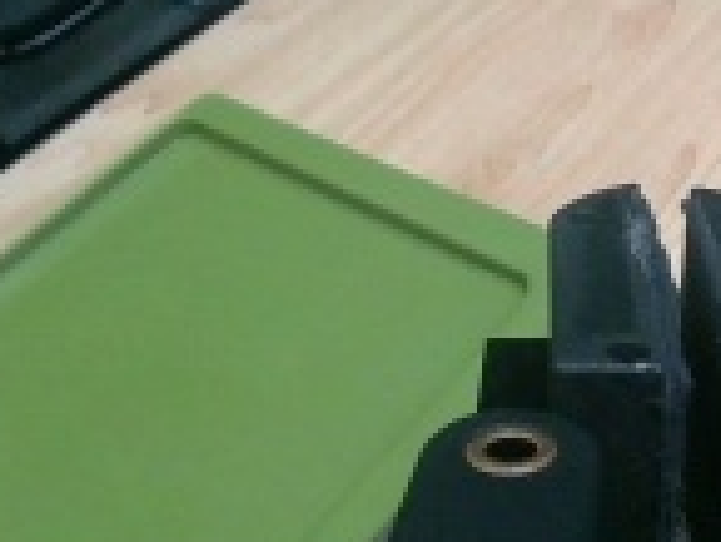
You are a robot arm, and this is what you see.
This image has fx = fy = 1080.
Is the point at (564,52) out past 20 centimetres from the camera? (Y/N)

Y.

At what distance from the camera does the point at (539,27) appear? Measure in cm. Answer in a sentence.

From the viewpoint of this photo, the point at (539,27) is 47.3 centimetres away.

Find the distance between the point at (67,524) and the camera. Measure in cm. Answer in a sentence.

The range from the camera to the point at (67,524) is 19.9 centimetres.

How far back from the lens is the point at (629,454)? Measure in cm. Answer in a sentence.

The point at (629,454) sits 8.0 centimetres from the camera.

Give me the depth of the point at (111,136). Measure in cm. Answer in a sentence.

The range from the camera to the point at (111,136) is 50.1 centimetres.

